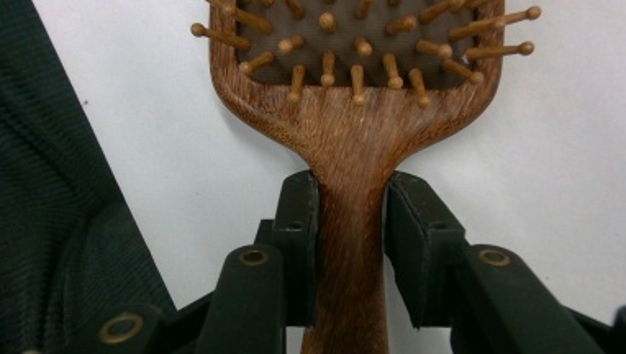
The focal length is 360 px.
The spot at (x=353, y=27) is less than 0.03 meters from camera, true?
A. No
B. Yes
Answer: A. No
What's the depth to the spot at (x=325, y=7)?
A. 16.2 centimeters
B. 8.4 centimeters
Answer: B. 8.4 centimeters
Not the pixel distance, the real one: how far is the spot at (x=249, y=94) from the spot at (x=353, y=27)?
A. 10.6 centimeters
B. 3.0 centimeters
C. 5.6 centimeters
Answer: B. 3.0 centimeters
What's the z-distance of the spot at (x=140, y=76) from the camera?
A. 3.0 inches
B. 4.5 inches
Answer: B. 4.5 inches
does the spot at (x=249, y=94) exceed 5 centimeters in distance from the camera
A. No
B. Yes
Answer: B. Yes
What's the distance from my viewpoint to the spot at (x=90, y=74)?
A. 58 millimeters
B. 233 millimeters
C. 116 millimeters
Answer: C. 116 millimeters
